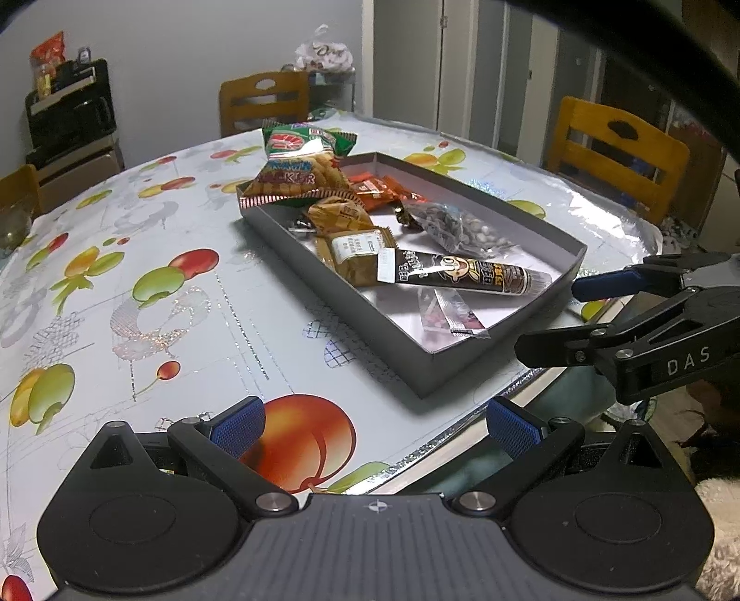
Question: Distance from camera to the spot at (458,27) minus distance to the spot at (291,53): what is it?
1: 312 millimeters
2: 1227 millimeters
3: 493 millimeters
4: 778 millimeters
Answer: 3

Question: How far is the spot at (225,215) from me, looking through this camera?
1: 545 millimeters
2: 242 millimeters
3: 363 millimeters
4: 161 millimeters
Answer: 3

Question: The spot at (476,214) — depth?
1: 561 millimeters
2: 197 millimeters
3: 332 millimeters
Answer: 3

Question: Which one is deeper in the image, the spot at (315,423) or the spot at (517,143)?
1: the spot at (315,423)
2: the spot at (517,143)
Answer: 2

